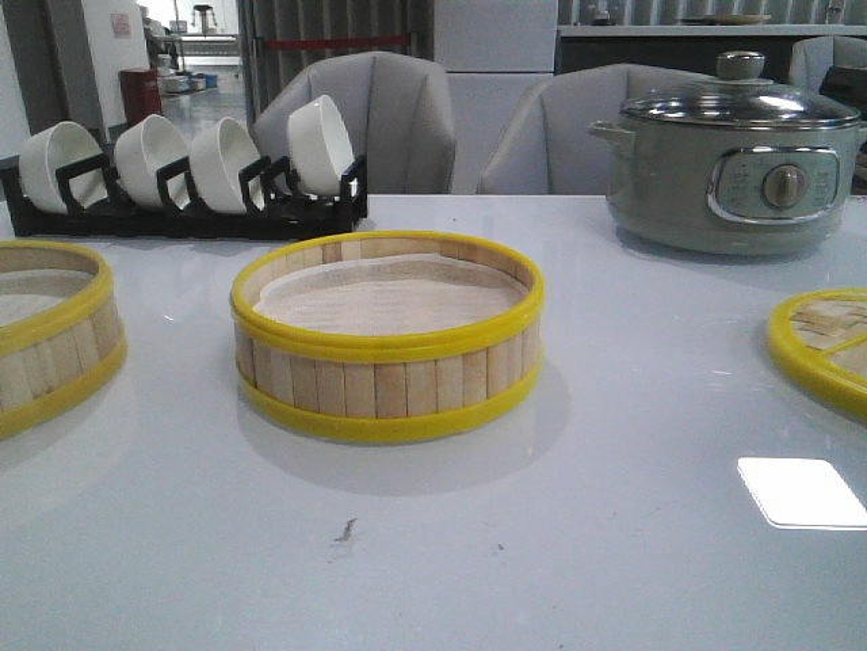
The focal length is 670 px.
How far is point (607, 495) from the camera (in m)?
0.362
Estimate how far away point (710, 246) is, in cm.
67.1
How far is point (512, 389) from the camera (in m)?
0.426
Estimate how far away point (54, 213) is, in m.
0.776
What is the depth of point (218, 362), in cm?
50.3
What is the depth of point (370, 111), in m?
1.579
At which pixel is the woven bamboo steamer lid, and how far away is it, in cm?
(810, 365), 44.9 cm
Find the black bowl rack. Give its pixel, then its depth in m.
(88, 204), 0.848 m
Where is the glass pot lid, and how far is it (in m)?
(740, 94), 0.698 m
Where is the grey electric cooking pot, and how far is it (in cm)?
(734, 191), 63.6 cm
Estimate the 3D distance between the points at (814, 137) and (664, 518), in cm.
46.3
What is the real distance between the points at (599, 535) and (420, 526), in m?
0.090
